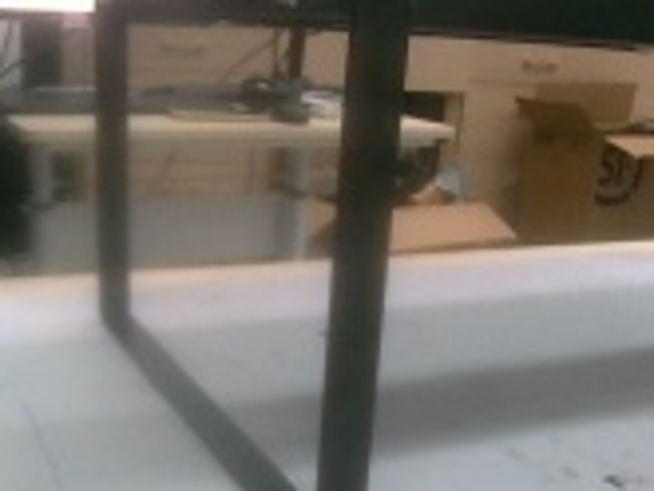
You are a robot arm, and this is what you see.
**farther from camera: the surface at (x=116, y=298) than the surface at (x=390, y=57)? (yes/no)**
yes

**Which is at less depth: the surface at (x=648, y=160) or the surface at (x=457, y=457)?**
the surface at (x=457, y=457)

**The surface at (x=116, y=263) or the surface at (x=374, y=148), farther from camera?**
the surface at (x=116, y=263)

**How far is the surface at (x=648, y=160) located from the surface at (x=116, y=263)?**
273.2 cm

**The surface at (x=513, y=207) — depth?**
284.9 cm

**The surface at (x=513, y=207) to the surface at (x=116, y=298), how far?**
256.4 cm

